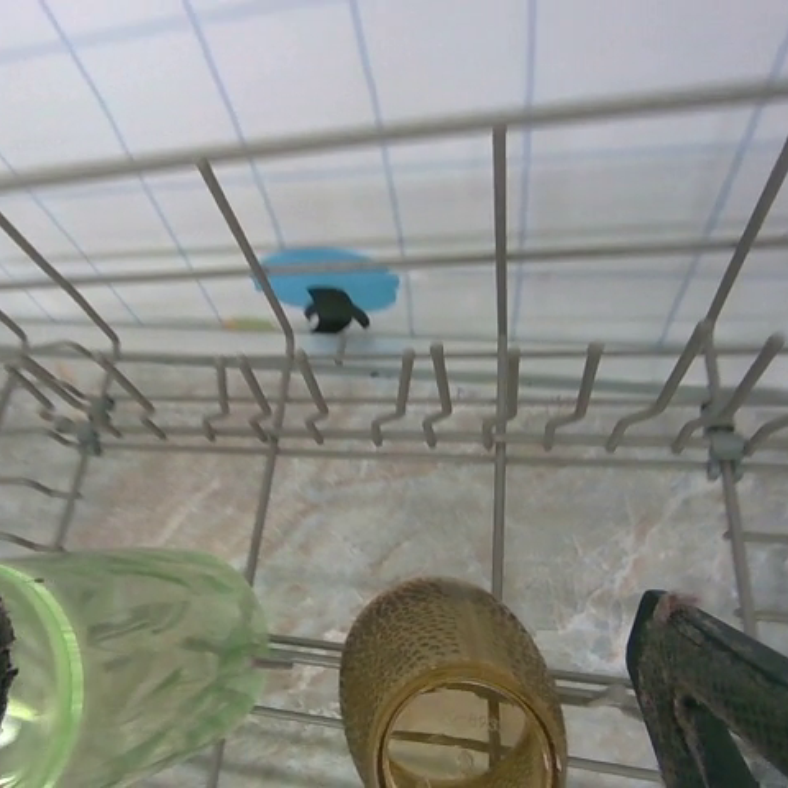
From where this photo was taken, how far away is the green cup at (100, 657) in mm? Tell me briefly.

Looks like 154 mm.

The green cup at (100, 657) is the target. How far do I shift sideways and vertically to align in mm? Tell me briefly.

I'd say 51 mm to the left and 51 mm down.

